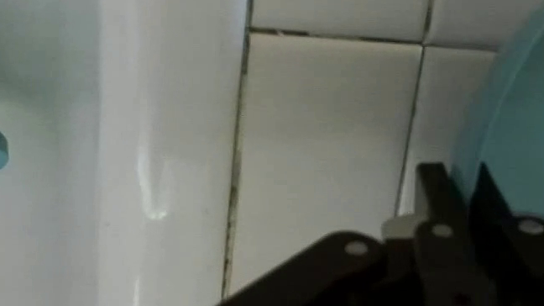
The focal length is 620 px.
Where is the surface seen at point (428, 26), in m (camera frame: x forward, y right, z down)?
(0.182, 0.048, -0.039)

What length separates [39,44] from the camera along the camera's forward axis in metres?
0.321

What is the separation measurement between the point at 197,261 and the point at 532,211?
0.356 ft

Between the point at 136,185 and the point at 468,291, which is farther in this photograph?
the point at 136,185

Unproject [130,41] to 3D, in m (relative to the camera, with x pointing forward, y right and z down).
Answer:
(0.165, -0.036, -0.029)

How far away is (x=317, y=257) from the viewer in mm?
118

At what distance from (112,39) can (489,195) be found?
10.4 cm

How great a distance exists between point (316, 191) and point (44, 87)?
193 mm

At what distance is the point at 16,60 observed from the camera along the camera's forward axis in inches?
12.74

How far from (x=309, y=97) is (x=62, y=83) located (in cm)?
18.8

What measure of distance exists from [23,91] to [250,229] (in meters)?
0.191

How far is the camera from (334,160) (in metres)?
0.191

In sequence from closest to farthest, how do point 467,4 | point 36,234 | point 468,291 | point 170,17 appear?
point 468,291
point 170,17
point 467,4
point 36,234

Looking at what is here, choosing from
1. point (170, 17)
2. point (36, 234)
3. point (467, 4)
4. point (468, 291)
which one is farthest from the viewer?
point (36, 234)

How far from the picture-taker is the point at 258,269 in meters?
0.197

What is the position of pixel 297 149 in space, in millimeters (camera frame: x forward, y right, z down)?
(186, 8, -1)

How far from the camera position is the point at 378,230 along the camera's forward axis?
0.673ft

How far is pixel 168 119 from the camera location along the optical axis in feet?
0.564

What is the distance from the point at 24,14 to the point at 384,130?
0.207m

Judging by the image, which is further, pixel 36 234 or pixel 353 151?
pixel 36 234

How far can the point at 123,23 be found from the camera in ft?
0.536

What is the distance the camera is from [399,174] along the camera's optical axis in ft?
0.653

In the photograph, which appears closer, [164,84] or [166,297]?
[164,84]
